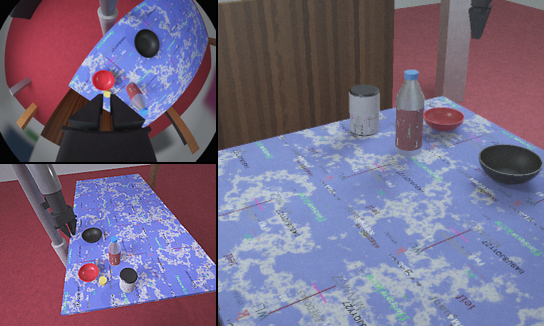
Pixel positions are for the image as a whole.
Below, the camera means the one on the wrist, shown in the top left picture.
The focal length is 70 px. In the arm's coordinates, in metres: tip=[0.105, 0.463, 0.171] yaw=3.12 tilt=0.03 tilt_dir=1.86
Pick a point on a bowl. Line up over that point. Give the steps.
Bowl: at (103, 80)
Spot straight below the gripper: (106, 66)
Gap right in the image: about -0.014 m
Gap up in the image: about -0.073 m
Image right, in the arm's axes = (cos(yaw), sin(yaw)) = (cos(3.12), sin(3.12)) = (-1.000, 0.022)
Image up, in the arm's axes = (-sin(yaw), cos(yaw)) = (-0.022, -1.000)
Move = gap right * image right + gap up * image up = -0.014 * (-1.000, 0.022) + (-0.073) * (-0.022, -1.000) = (0.016, 0.073) m
Goal = tip + move = (0.105, 0.463) + (0.016, 0.073) = (0.121, 0.536) m
Length of the move = sqrt(0.016^2 + 0.073^2) = 0.075 m
Lined up to begin with (within 0.02 m)? 0.075 >= 0.02, so no
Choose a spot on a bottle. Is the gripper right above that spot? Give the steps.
Bottle: at (137, 97)
Spot straight below the gripper: (106, 66)
Gap right in the image: about 0.117 m
Gap up in the image: about -0.086 m
Image right, in the arm's axes = (cos(yaw), sin(yaw)) = (cos(3.12), sin(3.12)) = (-1.000, 0.022)
Image up, in the arm's axes = (-sin(yaw), cos(yaw)) = (-0.022, -1.000)
Move = gap right * image right + gap up * image up = 0.117 * (-1.000, 0.022) + (-0.086) * (-0.022, -1.000) = (-0.115, 0.089) m
Goal = tip + move = (0.105, 0.463) + (-0.115, 0.089) = (-0.010, 0.552) m
Length of the move = sqrt((-0.115)^2 + 0.089^2) = 0.145 m
Lined up (within 0.02 m)? 0.145 >= 0.02, so no
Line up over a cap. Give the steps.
Cap: at (107, 93)
Spot straight below the gripper: (106, 66)
Gap right in the image: about 0.006 m
Gap up in the image: about -0.139 m
Image right, in the arm's axes = (cos(yaw), sin(yaw)) = (cos(3.12), sin(3.12)) = (-1.000, 0.022)
Image up, in the arm's axes = (-sin(yaw), cos(yaw)) = (-0.022, -1.000)
Move = gap right * image right + gap up * image up = 0.006 * (-1.000, 0.022) + (-0.139) * (-0.022, -1.000) = (-0.003, 0.139) m
Goal = tip + move = (0.105, 0.463) + (-0.003, 0.139) = (0.102, 0.602) m
Length of the move = sqrt((-0.003)^2 + 0.139^2) = 0.139 m
Lined up to begin with (within 0.02 m)? 0.139 >= 0.02, so no
